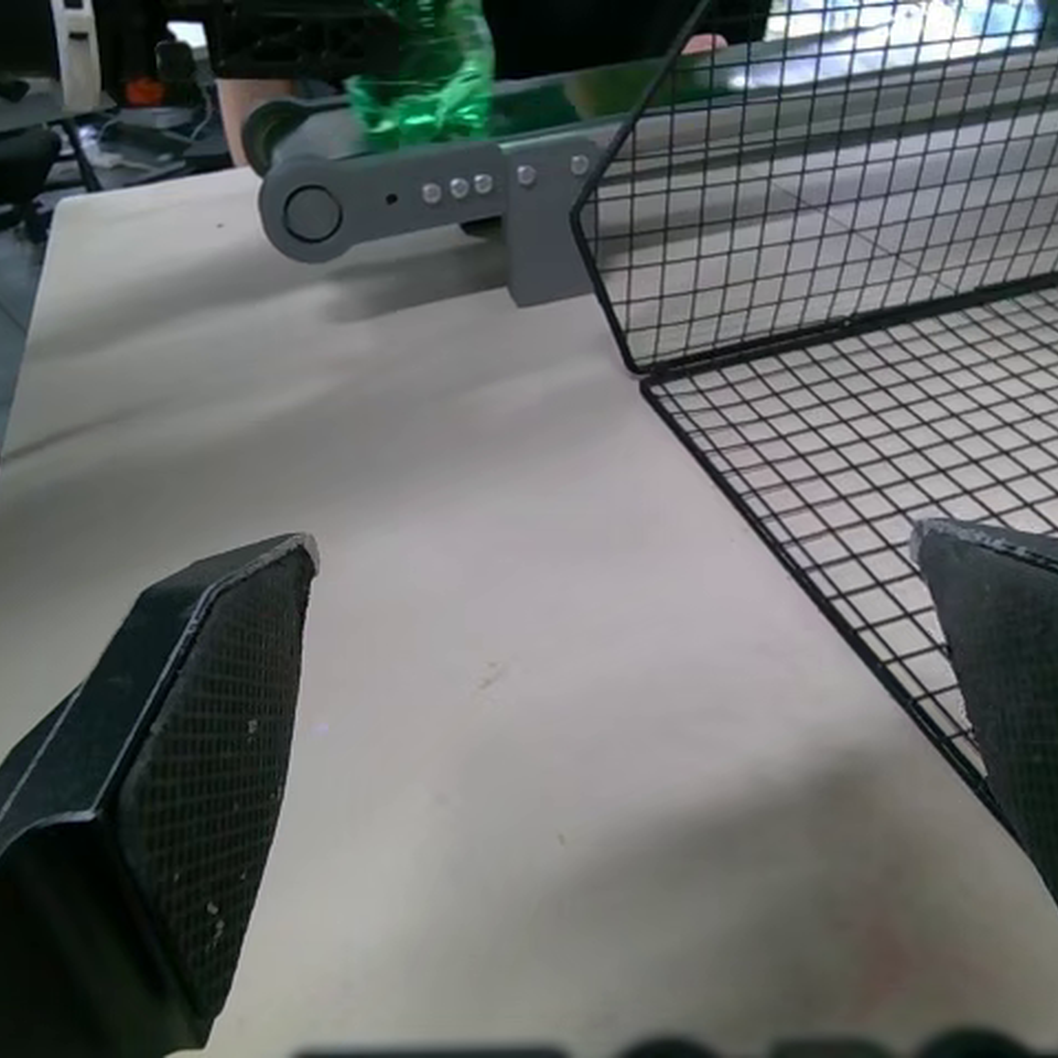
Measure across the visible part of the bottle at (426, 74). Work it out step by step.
Actual size ≈ 5.5 cm
Edges: (360, 74), (492, 74)
Size in pixels = 492 − 360 = 132 px
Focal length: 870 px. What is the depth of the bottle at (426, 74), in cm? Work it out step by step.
Distance = focal length × actual size ÷ size in pixels = 870 × 5.5 ÷ 132 = 36.2 cm
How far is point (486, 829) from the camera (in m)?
0.186
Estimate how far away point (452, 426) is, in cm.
31.6
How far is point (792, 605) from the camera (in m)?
0.234
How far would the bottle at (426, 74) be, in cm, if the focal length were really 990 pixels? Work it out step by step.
Distance = focal length × actual size ÷ size in pixels = 990 × 5.5 ÷ 132 = 41.2 cm
